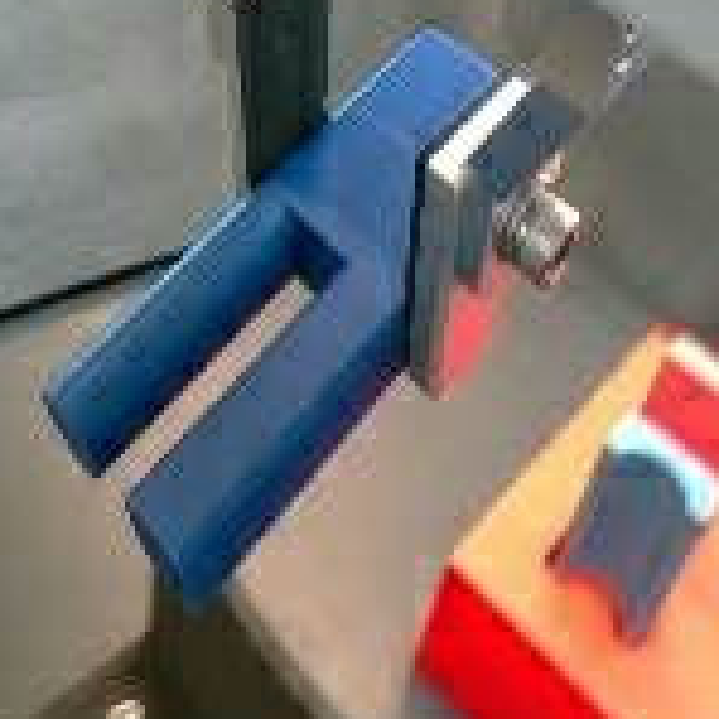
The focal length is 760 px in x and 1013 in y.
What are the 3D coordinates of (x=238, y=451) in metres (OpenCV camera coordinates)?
(-0.019, 0.011, 0.120)

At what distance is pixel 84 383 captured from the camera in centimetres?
12.6

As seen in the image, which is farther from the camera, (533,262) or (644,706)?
(644,706)

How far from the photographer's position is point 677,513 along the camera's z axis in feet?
0.870

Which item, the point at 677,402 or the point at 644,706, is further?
the point at 677,402

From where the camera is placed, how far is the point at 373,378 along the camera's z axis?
0.132 metres

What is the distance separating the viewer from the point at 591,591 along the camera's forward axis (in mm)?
294

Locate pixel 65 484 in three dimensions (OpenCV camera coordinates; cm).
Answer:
(-12.9, 4.1, 32.3)

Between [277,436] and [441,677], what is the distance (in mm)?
207

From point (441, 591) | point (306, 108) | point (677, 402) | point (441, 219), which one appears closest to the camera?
point (441, 219)

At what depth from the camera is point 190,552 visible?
0.112m

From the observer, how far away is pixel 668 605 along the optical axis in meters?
0.300

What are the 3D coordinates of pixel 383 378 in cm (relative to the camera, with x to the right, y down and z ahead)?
(0.4, 0.3, 13.4)

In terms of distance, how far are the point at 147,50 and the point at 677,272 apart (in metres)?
0.379

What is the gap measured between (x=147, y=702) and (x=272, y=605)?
0.218 ft

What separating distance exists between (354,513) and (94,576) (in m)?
0.123

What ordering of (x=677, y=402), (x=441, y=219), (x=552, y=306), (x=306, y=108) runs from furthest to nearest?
1. (x=552, y=306)
2. (x=677, y=402)
3. (x=306, y=108)
4. (x=441, y=219)

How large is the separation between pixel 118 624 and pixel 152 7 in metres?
0.302

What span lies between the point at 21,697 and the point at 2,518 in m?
0.067

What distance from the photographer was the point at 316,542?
34.1 centimetres

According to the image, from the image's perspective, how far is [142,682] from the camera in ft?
0.870

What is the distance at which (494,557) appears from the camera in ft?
0.960

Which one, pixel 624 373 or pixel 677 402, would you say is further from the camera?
pixel 624 373
